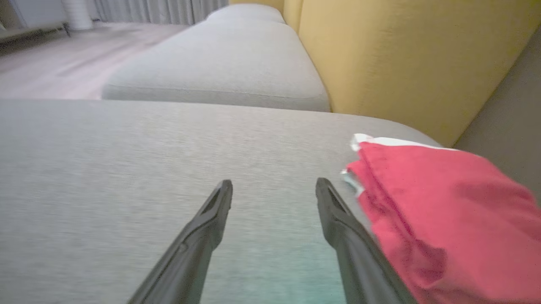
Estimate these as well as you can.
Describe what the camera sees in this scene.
The view looks across a grey cushioned surface, with a yellow upholstered part rising behind it. Some folded red fabric with a bit of white showing lies on the right. Two dark gripper fingers reach in from the bottom, and a pale floor and a curtain are visible in the background.
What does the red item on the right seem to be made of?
It seems to be made of soft fabric.
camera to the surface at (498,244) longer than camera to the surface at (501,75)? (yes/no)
No
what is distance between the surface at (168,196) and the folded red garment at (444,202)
203 mm
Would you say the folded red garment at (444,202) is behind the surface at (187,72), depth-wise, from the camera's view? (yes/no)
No
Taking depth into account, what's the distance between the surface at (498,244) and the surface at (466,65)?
417 mm
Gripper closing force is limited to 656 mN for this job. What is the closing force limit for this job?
656 mN
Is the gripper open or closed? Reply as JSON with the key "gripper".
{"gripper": "open"}
